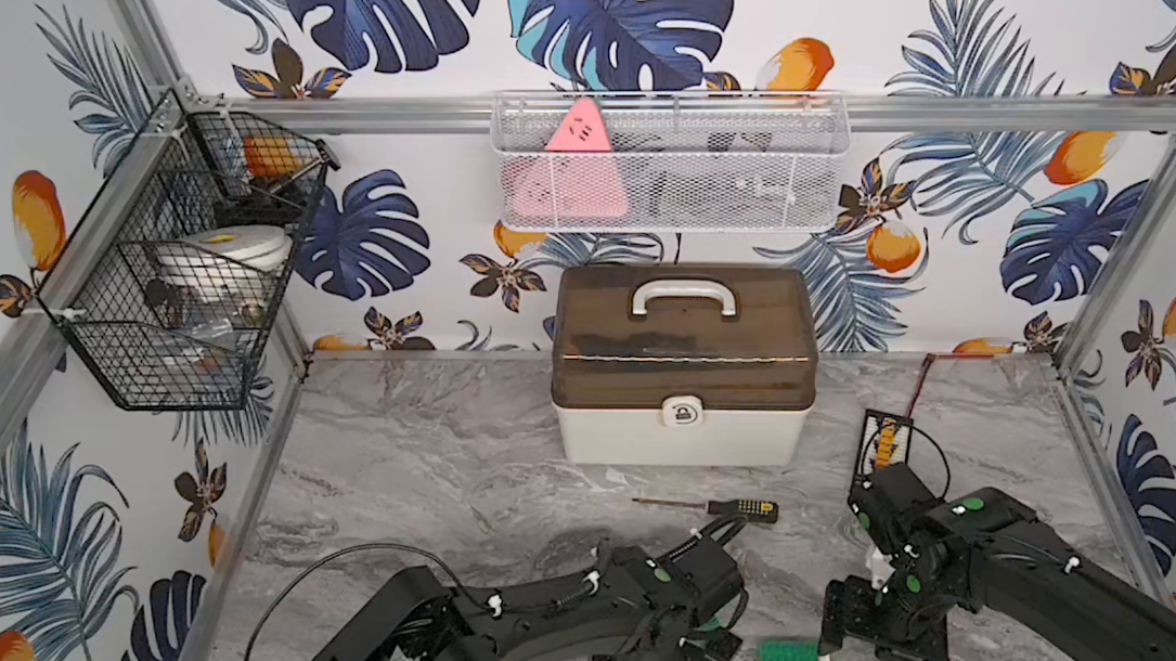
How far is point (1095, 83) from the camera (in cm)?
94.1
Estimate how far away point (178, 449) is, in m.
0.98
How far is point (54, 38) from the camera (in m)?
0.77
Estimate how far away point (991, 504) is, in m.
0.63
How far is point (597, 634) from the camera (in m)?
0.61
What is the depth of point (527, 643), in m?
0.54
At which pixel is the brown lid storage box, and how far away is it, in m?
(651, 365), 0.945 m
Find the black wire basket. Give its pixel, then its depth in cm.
(172, 293), 95.9 cm
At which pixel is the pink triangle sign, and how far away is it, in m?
(577, 167), 0.946 m
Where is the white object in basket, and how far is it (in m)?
(243, 253), 0.817 m
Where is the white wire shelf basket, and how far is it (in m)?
(677, 161), 0.954 m
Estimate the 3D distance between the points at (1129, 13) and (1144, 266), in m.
0.35
